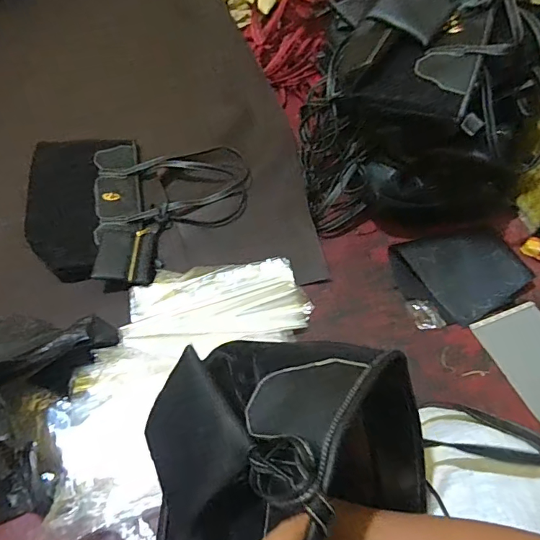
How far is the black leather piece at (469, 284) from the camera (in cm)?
82.7
